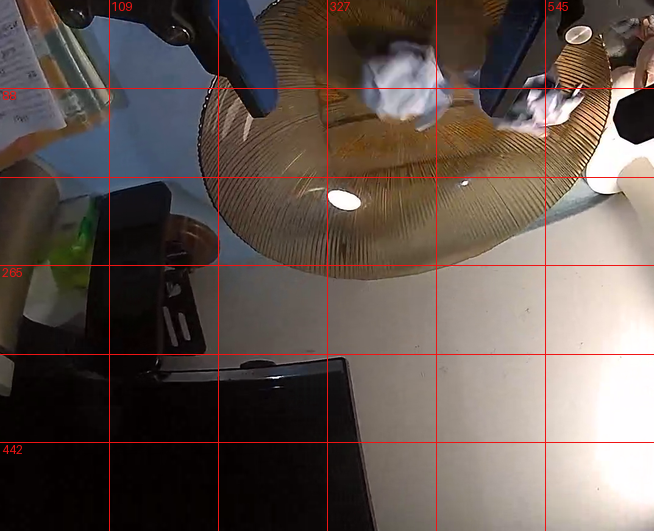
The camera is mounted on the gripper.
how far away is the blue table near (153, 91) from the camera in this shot 23.1 centimeters
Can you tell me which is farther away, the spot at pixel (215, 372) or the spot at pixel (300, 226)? the spot at pixel (300, 226)
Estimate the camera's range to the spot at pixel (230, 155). 21.9 centimeters
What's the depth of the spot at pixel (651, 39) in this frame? 14.7 centimeters
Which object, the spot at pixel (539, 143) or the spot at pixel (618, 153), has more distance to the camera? the spot at pixel (618, 153)
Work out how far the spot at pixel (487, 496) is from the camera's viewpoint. 26.5 centimeters
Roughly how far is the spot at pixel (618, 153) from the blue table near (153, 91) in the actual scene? 43.9 centimeters
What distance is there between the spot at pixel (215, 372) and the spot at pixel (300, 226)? 13.3 centimeters
